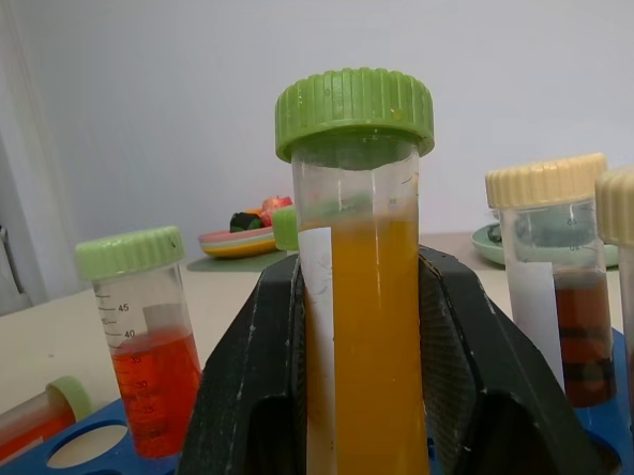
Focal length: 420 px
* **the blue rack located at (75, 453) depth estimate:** 15 cm
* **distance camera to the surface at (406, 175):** 8 cm
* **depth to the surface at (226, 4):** 80 cm
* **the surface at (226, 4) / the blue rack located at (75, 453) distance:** 84 cm
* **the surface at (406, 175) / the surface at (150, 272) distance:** 9 cm
